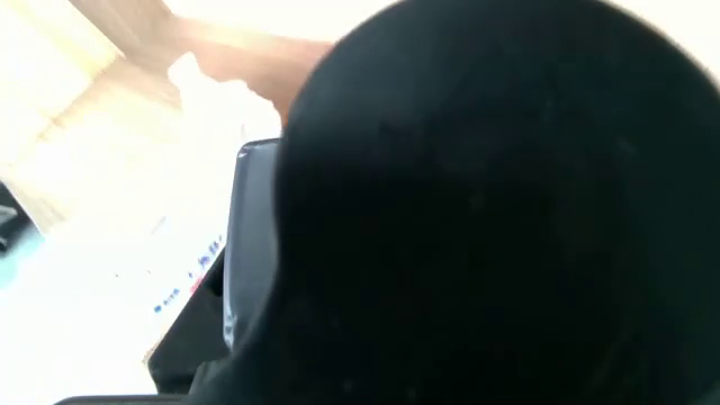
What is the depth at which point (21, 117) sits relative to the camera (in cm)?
70.2

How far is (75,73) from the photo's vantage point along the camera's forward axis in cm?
73.8

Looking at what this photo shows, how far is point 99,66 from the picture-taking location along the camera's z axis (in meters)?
0.765

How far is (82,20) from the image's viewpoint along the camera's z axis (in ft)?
2.343

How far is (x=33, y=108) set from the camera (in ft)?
2.329

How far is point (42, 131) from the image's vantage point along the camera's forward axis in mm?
733

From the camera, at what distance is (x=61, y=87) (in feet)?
2.393

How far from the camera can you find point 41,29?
2.220 feet

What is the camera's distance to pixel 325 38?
24.86 inches
